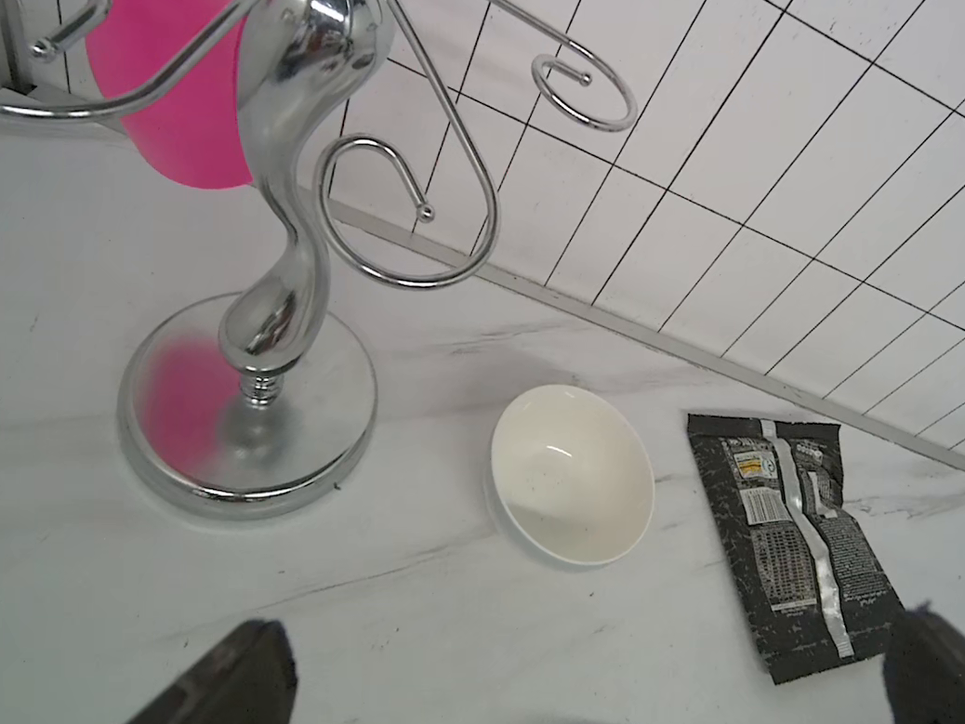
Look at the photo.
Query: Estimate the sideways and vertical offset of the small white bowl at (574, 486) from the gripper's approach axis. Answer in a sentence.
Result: It's 0.1 cm right and 24.0 cm down in the gripper's frame.
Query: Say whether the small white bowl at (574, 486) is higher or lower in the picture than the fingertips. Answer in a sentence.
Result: The small white bowl at (574, 486) is higher in the picture.
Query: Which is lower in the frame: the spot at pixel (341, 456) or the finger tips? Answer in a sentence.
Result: In the frame, the finger tips appear lower than the spot at pixel (341, 456).
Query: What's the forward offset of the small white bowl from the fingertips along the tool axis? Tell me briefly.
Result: The small white bowl: 28.4 cm.
